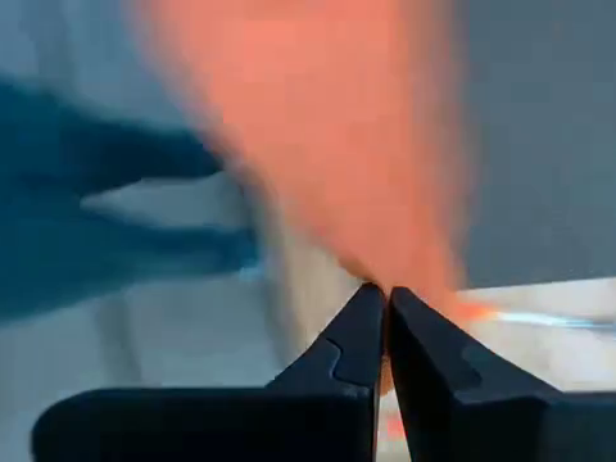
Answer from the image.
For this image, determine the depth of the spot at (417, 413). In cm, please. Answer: It's roughly 7.5cm from the lens.
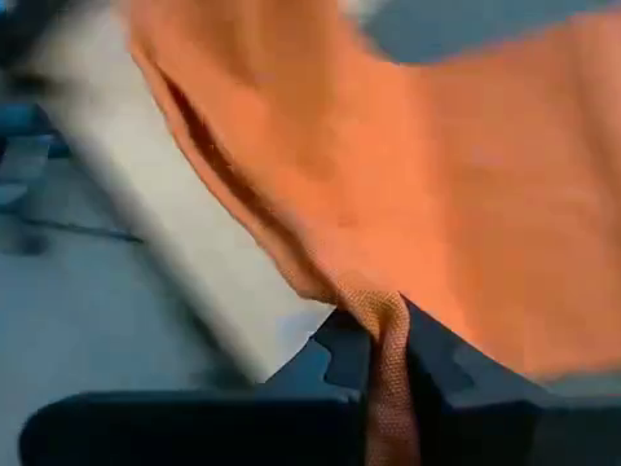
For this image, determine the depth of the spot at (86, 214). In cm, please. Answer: It's roughly 34.9cm from the lens.
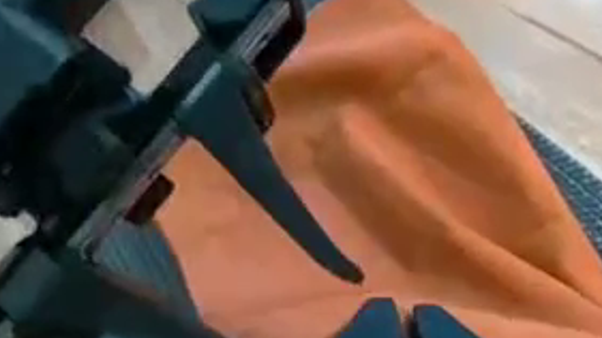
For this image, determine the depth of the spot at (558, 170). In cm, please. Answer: It's roughly 34.6cm from the lens.
